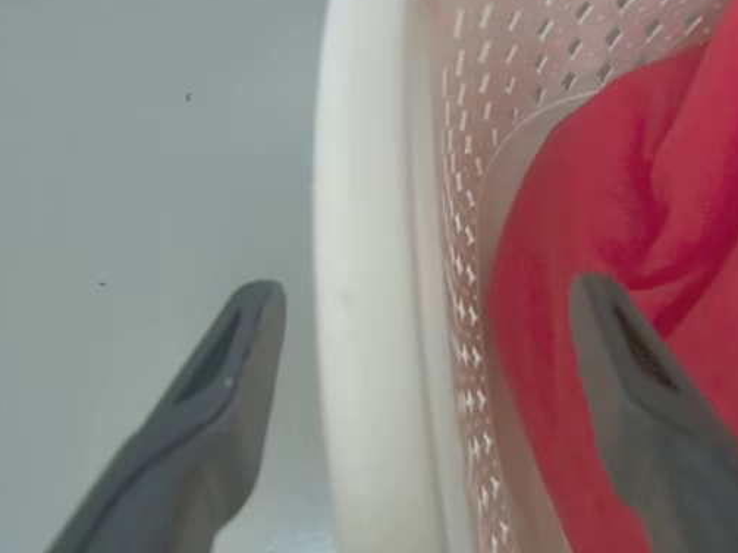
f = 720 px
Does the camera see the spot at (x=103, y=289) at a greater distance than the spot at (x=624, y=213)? yes
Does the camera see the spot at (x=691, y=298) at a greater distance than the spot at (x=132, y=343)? no
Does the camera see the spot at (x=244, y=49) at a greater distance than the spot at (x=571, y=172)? yes
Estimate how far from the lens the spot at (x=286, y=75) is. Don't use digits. twenty-eight centimetres
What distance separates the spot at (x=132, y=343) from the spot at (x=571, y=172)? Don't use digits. seventeen centimetres
